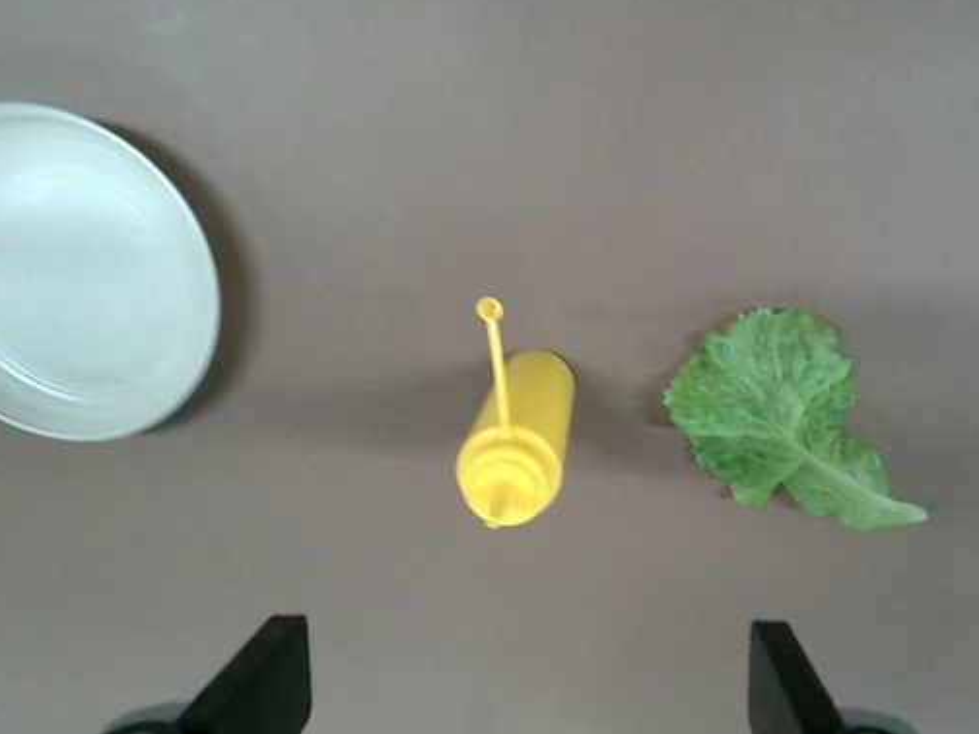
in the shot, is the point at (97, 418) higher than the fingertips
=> yes
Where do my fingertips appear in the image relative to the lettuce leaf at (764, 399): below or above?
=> below
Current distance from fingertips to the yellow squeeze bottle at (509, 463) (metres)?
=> about 0.166 meters
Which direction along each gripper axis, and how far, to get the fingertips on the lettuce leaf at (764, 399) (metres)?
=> 0.121 meters to the right, then 0.005 meters up, then 0.290 meters forward
